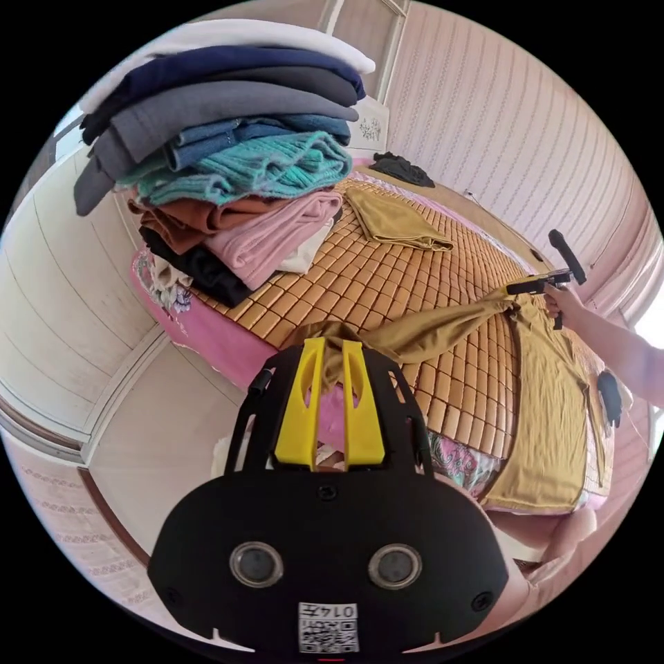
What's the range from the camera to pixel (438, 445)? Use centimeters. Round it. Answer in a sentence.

Looking through the camera, pixel (438, 445) is about 20 cm away.

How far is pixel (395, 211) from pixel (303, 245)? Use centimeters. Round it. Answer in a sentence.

The segment joining pixel (395, 211) and pixel (303, 245) has a length of 37 cm.

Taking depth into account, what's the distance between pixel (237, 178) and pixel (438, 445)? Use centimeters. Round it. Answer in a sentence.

distance from pixel (237, 178) to pixel (438, 445) is roughly 34 cm

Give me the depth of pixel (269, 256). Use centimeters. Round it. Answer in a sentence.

Judging by eye, pixel (269, 256) is 24 cm from the camera.

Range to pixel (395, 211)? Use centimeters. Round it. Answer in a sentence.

The camera depth at pixel (395, 211) is 49 cm.

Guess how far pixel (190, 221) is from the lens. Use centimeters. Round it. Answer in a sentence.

The estimated depth of pixel (190, 221) from the camera is 13 cm.

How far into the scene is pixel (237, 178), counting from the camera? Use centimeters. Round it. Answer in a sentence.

Pixel (237, 178) appears at a camera distance of 11 cm.

